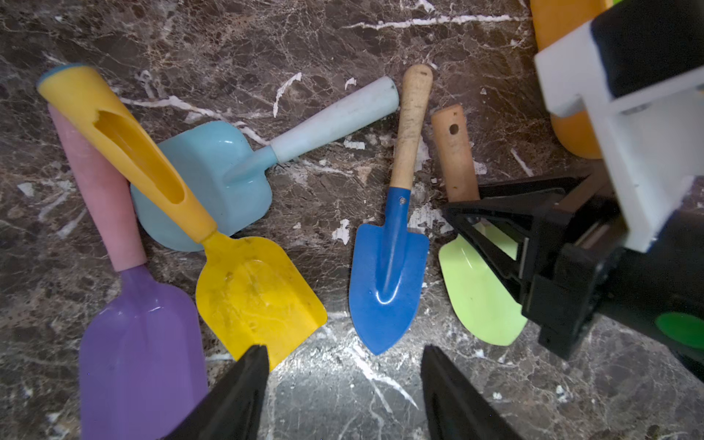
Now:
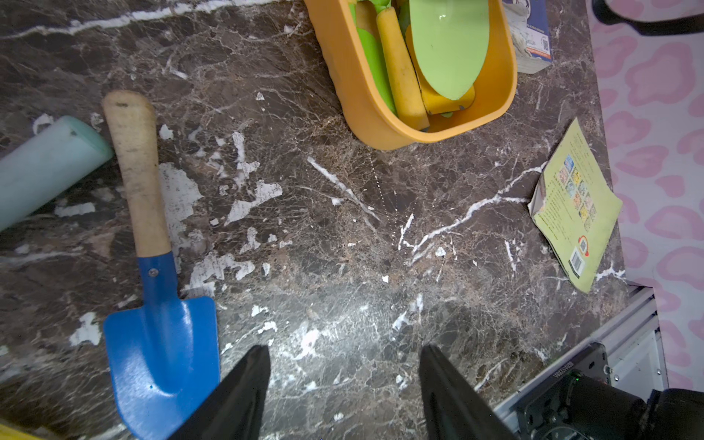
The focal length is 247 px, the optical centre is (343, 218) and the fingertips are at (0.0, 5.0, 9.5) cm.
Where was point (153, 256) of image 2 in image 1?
[405, 188]
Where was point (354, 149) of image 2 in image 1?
[551, 152]
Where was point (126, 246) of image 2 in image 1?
[376, 180]
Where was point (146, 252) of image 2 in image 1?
[402, 184]
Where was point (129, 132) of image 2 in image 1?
[421, 93]
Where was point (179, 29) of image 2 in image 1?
[438, 34]
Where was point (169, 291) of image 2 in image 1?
[404, 220]
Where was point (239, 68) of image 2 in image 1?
[473, 67]
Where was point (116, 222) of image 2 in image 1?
[374, 161]
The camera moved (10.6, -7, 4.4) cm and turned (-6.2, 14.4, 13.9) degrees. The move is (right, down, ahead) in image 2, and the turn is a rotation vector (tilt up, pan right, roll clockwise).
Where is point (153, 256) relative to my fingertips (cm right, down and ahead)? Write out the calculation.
In image 1: (405, 188)
Lens distortion: small
With the camera's turn undone = (405, 188) rotated by (6.2, -14.4, -13.9) degrees = (331, 155)
Parallax in x = 331 - 153 = 178 px
Pixels from centre = 331 - 343 = -12 px
Depth = (focal length * move right - pixels from centre * move ahead) / parallax = (247 * 10.6 - (-12) * 4.4) / 178 = (2618.2 - (-52.8)) / 178 = 2671 / 178 = 15.0 cm
Right of the camera: about -11.5 cm
Down from the camera: about 2.1 cm
Offset = (right, down, depth) - fingertips = (-11.5, 2.1, 15.0) - (0.0, 5.0, 9.5) = (-11.5, -2.9, 5.5) cm
Between the fingers? no
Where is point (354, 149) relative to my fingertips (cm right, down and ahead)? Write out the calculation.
In image 1: (551, 152)
Lens distortion: small
With the camera's turn undone = (551, 152) rotated by (6.2, -14.4, -13.9) degrees = (447, 98)
Parallax in x = 447 - 354 = 93 px
Pixels from centre = 447 - 343 = 104 px
Depth = (focal length * move right - pixels from centre * move ahead) / parallax = (247 * 10.6 - 104 * 4.4) / 93 = (2618.2 - 457.6) / 93 = 2160.6 / 93 = 23.2 cm
Right of the camera: about 1.0 cm
Down from the camera: about -6.1 cm
Offset = (right, down, depth) - fingertips = (1.0, -6.1, 23.2) - (0.0, 5.0, 9.5) = (1.0, -11.1, 13.7) cm
Between the fingers? no
